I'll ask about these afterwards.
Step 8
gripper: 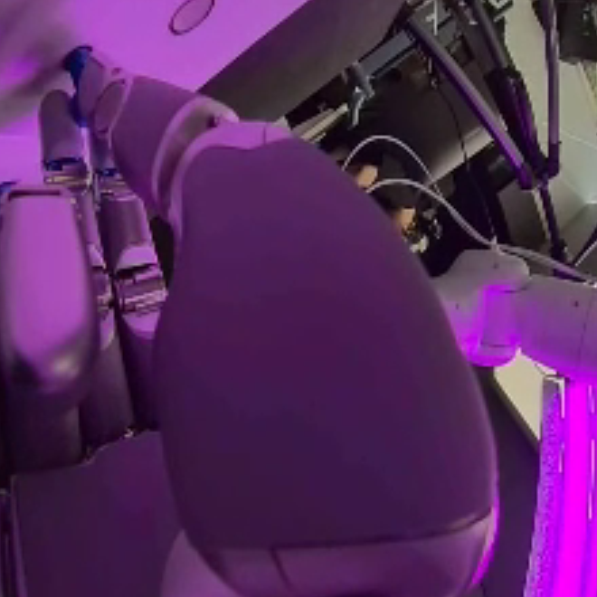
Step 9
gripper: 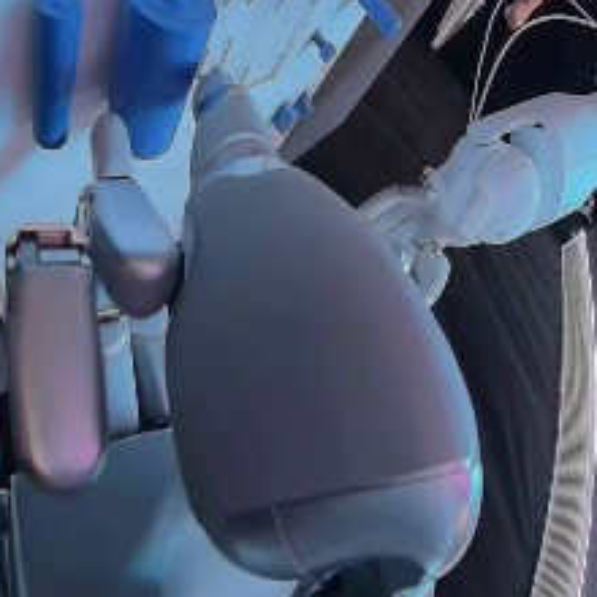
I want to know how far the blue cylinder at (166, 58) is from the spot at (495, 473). The 3D distance between the blue cylinder at (166, 58) and the spot at (495, 473) comes to 66.1 inches.
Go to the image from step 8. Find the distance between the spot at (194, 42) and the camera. From where the picture was taken, the spot at (194, 42) is about 5.8 inches away.
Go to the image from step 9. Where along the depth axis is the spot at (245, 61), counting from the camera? Measured from the camera, the spot at (245, 61) is 6.9 inches away.
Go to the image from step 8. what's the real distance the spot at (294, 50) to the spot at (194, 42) Measured point to point, the spot at (294, 50) and the spot at (194, 42) are 6.9 inches apart.
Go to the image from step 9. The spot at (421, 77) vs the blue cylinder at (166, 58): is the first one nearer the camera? no
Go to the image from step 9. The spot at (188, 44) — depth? Relative to the camera, the spot at (188, 44) sits at a depth of 3.9 inches.
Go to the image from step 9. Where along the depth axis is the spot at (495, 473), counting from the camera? The spot at (495, 473) appears at a camera distance of 54.8 inches.
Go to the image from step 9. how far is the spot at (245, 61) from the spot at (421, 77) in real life The distance from the spot at (421, 77) to the spot at (245, 61) is 80.6 inches.
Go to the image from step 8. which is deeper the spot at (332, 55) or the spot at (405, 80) Between the spot at (405, 80) and the spot at (332, 55), the one that lies farther from the camera is the spot at (405, 80).
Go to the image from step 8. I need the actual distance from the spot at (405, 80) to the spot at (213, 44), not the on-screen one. The distance from the spot at (405, 80) to the spot at (213, 44) is 56.5 inches.
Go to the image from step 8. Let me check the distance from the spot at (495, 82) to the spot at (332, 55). Straight-line distance, the spot at (495, 82) to the spot at (332, 55): 16.7 inches.
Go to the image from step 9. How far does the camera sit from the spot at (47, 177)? From the lens, the spot at (47, 177) is about 5.3 inches away.
